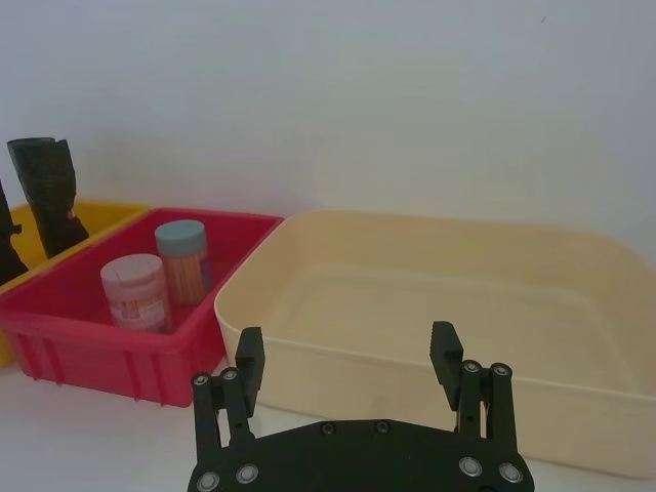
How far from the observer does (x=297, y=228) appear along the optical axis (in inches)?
17.64

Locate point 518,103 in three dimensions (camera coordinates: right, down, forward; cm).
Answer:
(17.4, -12.9, 36.0)

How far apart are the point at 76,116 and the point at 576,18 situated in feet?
1.849

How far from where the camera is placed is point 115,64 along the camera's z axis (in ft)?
1.544

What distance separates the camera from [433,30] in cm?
35.6

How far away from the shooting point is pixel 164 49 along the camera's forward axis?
1.471ft

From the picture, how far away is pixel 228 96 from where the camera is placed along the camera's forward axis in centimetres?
45.2

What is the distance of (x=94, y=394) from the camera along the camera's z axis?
1.024 ft

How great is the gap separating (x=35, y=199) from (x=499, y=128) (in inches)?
18.31

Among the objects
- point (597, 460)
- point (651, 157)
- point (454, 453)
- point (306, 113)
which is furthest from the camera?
point (306, 113)

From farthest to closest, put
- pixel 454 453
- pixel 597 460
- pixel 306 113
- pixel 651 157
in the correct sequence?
1. pixel 306 113
2. pixel 651 157
3. pixel 597 460
4. pixel 454 453

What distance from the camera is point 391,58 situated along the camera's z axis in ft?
1.242

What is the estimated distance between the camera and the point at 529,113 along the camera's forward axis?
361 mm

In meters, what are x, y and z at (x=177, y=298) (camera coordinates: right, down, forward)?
(-0.145, 0.052, 0.399)

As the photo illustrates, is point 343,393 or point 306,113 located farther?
point 306,113

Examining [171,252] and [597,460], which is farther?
[171,252]

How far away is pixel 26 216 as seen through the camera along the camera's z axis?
0.495 meters

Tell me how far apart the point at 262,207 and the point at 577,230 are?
13.57 inches

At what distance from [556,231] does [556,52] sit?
0.162 metres

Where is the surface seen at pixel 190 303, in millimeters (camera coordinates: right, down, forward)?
(-135, 58, 404)

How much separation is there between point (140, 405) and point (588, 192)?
1.402 ft

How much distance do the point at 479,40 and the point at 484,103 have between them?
53 mm

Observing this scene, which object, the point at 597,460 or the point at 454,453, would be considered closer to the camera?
the point at 454,453
